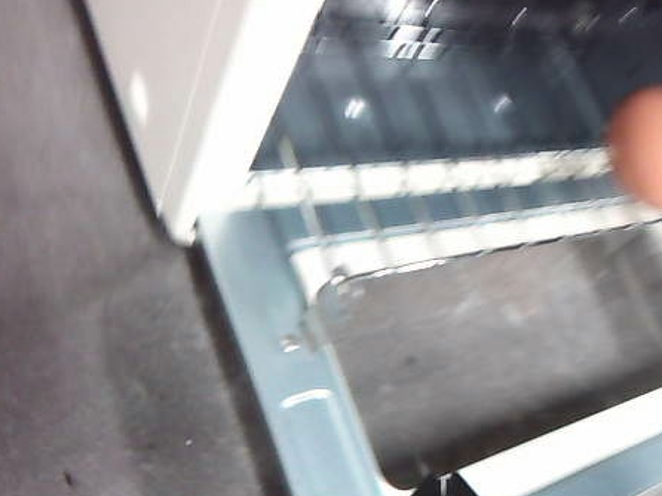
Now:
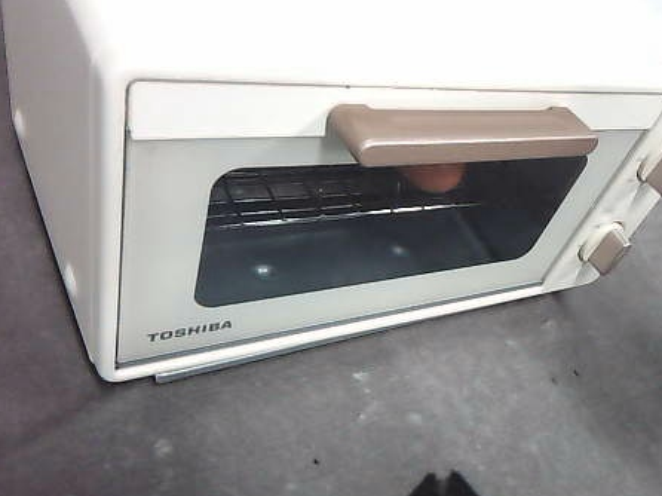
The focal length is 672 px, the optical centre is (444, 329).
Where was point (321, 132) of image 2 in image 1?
out of view
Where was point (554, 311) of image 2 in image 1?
hidden
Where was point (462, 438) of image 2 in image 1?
[562, 347]
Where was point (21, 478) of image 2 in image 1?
[69, 354]
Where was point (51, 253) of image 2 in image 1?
[87, 45]
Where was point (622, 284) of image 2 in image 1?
out of view
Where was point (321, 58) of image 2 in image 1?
out of view
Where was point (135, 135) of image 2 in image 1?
out of view
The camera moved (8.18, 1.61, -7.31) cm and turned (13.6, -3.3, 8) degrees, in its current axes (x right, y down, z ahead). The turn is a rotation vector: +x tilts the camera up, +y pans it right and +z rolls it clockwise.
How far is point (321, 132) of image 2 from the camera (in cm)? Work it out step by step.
Match in image 1: out of view, so can't triangulate
Depth ≈ 27.3 cm
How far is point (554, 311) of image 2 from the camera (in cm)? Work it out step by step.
Match in image 1: hidden, so can't triangulate
Depth ≈ 54.7 cm
